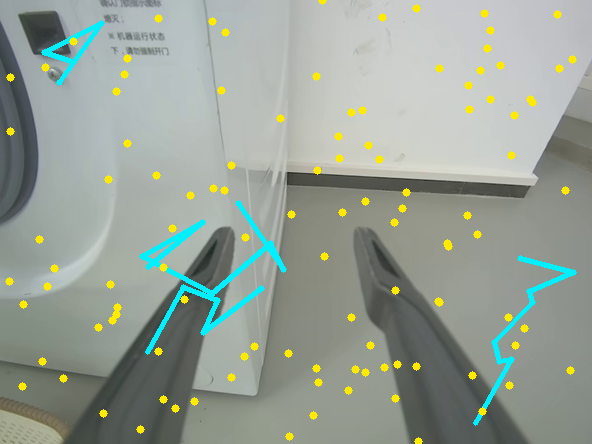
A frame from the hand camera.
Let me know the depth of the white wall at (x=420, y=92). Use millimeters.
714 millimeters
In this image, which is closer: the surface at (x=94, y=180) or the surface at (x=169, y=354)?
The surface at (x=169, y=354)
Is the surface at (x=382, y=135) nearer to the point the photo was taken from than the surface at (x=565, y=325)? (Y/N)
N
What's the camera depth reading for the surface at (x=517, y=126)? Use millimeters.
739 millimeters
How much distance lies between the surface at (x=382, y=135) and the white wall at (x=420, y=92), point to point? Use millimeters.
130 millimeters
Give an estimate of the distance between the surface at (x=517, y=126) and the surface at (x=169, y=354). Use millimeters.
919 millimeters
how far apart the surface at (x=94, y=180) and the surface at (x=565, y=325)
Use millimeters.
773 millimeters
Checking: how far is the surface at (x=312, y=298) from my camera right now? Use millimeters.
605 millimeters
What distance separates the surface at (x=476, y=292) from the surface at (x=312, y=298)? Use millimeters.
335 millimeters
